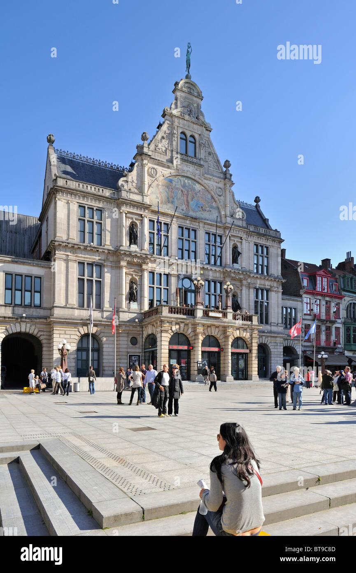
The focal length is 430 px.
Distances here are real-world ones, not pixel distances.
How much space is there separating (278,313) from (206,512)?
164ft

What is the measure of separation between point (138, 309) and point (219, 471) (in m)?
38.1

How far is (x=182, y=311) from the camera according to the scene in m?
40.1

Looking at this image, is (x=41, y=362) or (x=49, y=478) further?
(x=41, y=362)

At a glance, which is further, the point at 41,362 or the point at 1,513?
the point at 41,362

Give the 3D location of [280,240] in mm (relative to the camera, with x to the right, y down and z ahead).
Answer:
(12808, -5707, 54375)

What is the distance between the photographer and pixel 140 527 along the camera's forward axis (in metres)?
5.63

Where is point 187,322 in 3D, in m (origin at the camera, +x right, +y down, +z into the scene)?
(0.84, 3.37, 40.06)

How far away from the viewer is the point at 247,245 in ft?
168

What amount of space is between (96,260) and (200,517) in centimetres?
3721

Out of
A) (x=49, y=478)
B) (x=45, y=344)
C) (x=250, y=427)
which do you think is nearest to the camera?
(x=49, y=478)

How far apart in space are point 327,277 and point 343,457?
5686 centimetres

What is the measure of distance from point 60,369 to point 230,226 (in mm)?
27250

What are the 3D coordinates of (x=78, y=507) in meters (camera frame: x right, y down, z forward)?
(-1.44, 3.21, 6.30)

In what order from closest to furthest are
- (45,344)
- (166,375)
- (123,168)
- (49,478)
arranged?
(49,478), (166,375), (45,344), (123,168)

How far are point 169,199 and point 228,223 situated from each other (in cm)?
804

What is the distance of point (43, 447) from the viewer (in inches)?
380

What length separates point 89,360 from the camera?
38656 millimetres

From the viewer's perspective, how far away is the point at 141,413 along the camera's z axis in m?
17.4

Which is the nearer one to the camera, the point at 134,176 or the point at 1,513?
the point at 1,513

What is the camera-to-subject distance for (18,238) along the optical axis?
56.4 metres

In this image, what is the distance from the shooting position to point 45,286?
128 ft

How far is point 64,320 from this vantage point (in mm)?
37688
